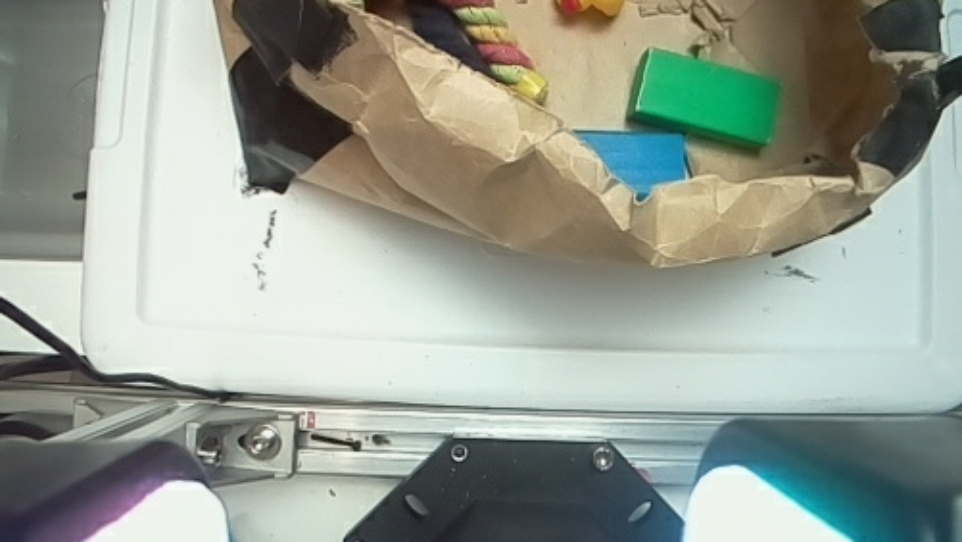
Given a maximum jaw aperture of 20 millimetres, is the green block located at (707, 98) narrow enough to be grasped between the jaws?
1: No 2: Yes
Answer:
1: No
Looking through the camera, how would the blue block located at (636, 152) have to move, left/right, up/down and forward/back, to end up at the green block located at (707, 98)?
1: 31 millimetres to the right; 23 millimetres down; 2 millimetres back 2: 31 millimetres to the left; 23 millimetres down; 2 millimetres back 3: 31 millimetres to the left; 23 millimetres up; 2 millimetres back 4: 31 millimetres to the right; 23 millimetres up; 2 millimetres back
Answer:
4: 31 millimetres to the right; 23 millimetres up; 2 millimetres back
